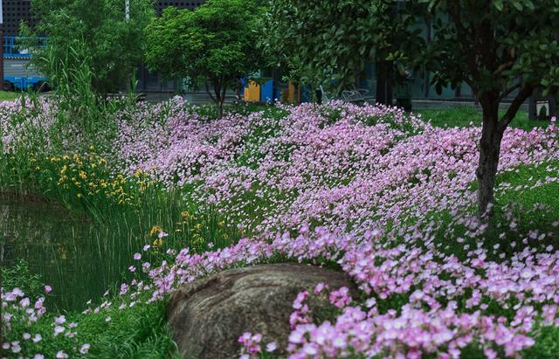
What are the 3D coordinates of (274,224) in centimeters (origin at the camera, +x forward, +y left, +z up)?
(1151, 7, -63)

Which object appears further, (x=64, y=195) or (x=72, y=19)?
(x=72, y=19)

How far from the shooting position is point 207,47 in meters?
19.8

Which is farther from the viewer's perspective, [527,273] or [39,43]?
[39,43]

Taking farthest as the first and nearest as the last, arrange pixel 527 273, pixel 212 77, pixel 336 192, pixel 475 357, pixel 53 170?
pixel 212 77 → pixel 53 170 → pixel 336 192 → pixel 527 273 → pixel 475 357

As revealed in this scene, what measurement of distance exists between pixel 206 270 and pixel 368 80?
25.3 m

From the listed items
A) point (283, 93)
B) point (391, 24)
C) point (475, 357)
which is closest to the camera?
point (475, 357)

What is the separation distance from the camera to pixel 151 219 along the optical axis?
1115cm

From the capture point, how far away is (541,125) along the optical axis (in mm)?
15836

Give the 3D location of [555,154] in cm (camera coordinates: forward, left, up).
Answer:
(1247, -414, 38)

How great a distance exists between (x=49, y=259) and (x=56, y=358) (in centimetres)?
525

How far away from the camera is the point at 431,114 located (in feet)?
61.6

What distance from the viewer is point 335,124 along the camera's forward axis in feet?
53.9

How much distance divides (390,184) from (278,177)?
8.84 ft

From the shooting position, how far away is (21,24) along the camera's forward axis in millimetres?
22297

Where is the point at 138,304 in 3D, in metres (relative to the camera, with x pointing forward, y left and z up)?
(7.18, 1.22, -1.08)

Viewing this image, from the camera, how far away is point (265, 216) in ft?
40.3

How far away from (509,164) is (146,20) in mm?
13565

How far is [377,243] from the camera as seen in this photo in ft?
26.8

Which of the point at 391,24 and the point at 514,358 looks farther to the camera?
the point at 391,24

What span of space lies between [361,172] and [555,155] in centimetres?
303

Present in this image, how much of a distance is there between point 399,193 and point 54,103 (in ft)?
24.9

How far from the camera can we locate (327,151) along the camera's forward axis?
14805 mm
